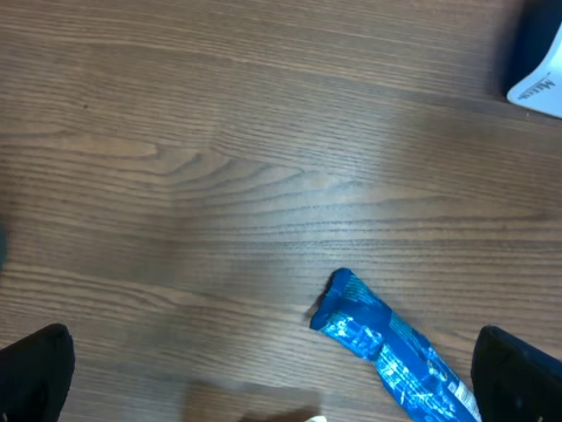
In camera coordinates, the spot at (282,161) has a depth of 34.6 cm.
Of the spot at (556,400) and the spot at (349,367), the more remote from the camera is the spot at (349,367).
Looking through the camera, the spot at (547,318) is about 35.6 cm away.
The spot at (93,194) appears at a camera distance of 33.2 cm.
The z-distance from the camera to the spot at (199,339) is 33.2 cm.
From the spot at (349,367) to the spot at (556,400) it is 29.4 cm.
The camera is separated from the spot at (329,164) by 34.9 cm.
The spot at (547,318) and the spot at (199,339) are 32.0 cm apart.
